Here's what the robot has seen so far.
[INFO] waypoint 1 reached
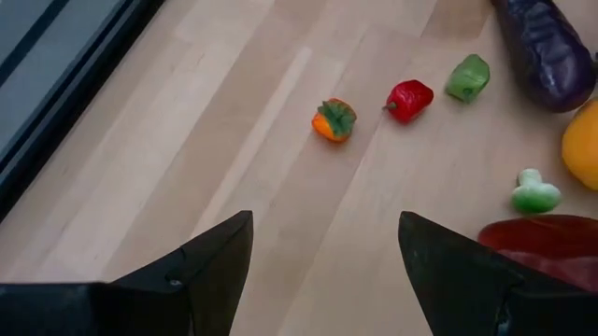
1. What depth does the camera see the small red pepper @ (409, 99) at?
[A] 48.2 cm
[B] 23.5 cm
B
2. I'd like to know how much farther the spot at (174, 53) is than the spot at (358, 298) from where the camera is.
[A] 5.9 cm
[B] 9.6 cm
A
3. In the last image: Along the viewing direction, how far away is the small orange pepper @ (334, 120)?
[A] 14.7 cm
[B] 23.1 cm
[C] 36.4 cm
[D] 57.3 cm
B
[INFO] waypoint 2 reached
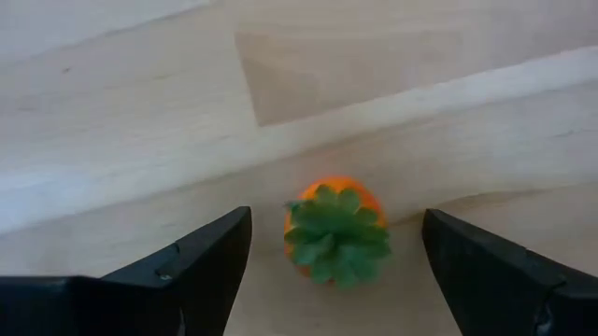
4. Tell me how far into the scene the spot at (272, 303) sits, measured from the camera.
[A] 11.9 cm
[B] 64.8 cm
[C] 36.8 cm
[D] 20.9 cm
A
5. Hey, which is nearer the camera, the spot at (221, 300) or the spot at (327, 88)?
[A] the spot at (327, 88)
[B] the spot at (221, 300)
B
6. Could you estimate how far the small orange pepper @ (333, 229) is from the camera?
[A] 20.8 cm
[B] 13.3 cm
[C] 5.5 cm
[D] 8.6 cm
D
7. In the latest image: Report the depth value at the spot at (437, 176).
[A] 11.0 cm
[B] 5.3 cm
A
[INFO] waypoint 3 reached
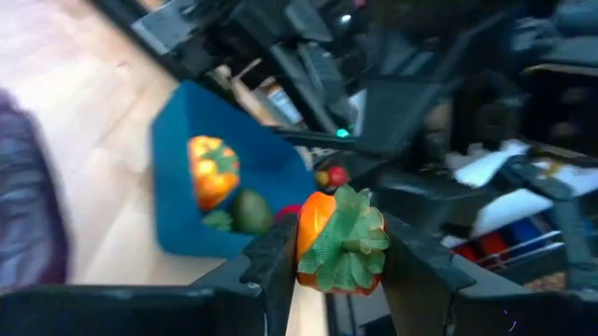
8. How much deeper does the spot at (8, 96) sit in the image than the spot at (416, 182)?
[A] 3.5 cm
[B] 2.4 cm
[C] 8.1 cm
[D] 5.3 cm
A
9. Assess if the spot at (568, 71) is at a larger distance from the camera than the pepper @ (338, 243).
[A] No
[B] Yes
B
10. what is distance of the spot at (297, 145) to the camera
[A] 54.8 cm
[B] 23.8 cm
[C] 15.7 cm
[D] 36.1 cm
A
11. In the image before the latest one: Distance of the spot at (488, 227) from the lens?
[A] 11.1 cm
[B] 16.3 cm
A
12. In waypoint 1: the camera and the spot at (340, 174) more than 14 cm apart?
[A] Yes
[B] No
A
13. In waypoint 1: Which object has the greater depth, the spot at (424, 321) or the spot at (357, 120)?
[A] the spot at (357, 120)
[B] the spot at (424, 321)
A
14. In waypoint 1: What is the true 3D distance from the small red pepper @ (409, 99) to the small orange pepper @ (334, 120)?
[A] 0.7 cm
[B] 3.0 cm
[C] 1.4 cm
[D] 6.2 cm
D
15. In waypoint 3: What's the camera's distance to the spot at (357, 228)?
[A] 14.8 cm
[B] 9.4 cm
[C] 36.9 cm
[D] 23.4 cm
B
